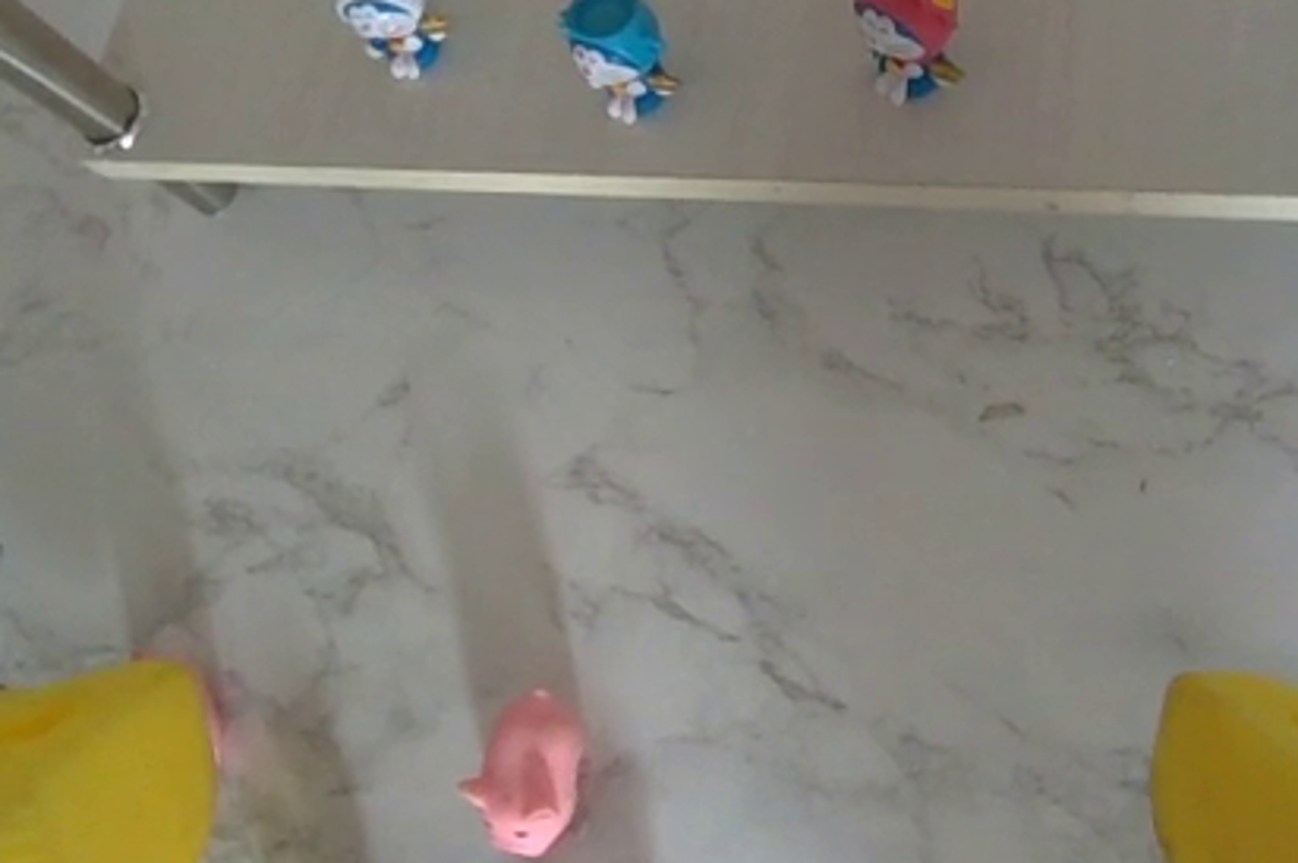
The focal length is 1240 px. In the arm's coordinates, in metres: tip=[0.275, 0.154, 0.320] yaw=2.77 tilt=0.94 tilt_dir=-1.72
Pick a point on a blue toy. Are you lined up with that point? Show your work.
Blue toy: pixel (615, 48)
Going straight down, the gripper lands at: (994, 852)
Error right in the picture: about -0.081 m
Error up in the picture: about 0.217 m
Picture right, in the arm's axes = (cos(yaw), sin(yaw)) = (cos(2.77), sin(2.77)) = (-0.932, 0.363)
Picture up, in the arm's axes = (-sin(yaw), cos(yaw)) = (-0.363, -0.932)
Move = error right * picture right + error up * picture up = -0.081 * (-0.932, 0.363) + 0.217 * (-0.363, -0.932) = (-0.003, -0.232) m
Goal = tip + move = (0.275, 0.154) + (-0.003, -0.232) = (0.272, -0.078) m
Distance to move = sqrt((-0.003)^2 + (-0.232)^2) = 0.232 m
Lined up (within 0.02 m)? 0.232 >= 0.02, so no
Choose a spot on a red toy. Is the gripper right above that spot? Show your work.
Red toy: pixel (905, 29)
Going straight down, the gripper lands at: (994, 852)
Error right in the picture: about 0.006 m, after correcting for the viewing angle (in raw pixels, the point is left of the landing spot)
Error up in the picture: about 0.208 m
Picture right, in the arm's axes = (cos(yaw), sin(yaw)) = (cos(2.77), sin(2.77)) = (-0.932, 0.363)
Picture up, in the arm's axes = (-sin(yaw), cos(yaw)) = (-0.363, -0.932)
Move = error right * picture right + error up * picture up = 0.006 * (-0.932, 0.363) + 0.208 * (-0.363, -0.932) = (-0.081, -0.192) m
Goal = tip + move = (0.275, 0.154) + (-0.081, -0.192) = (0.194, -0.038) m
Distance to move = sqrt((-0.081)^2 + (-0.192)^2) = 0.208 m
Lined up (within 0.02 m)? 0.208 >= 0.02, so no
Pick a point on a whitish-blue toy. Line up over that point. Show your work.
Whitish-blue toy: pixel (389, 17)
Going straight down, the gripper lands at: (994, 852)
Error right in the picture: about -0.167 m
Error up in the picture: about 0.254 m
Picture right, in the arm's axes = (cos(yaw), sin(yaw)) = (cos(2.77), sin(2.77)) = (-0.932, 0.363)
Picture up, in the arm's axes = (-sin(yaw), cos(yaw)) = (-0.363, -0.932)
Move = error right * picture right + error up * picture up = -0.167 * (-0.932, 0.363) + 0.254 * (-0.363, -0.932) = (0.063, -0.297) m
Goal = tip + move = (0.275, 0.154) + (0.063, -0.297) = (0.338, -0.143) m
Distance to move = sqrt(0.063^2 + (-0.297)^2) = 0.304 m
Lined up before moving (within 0.02 m)? 0.304 >= 0.02, so no
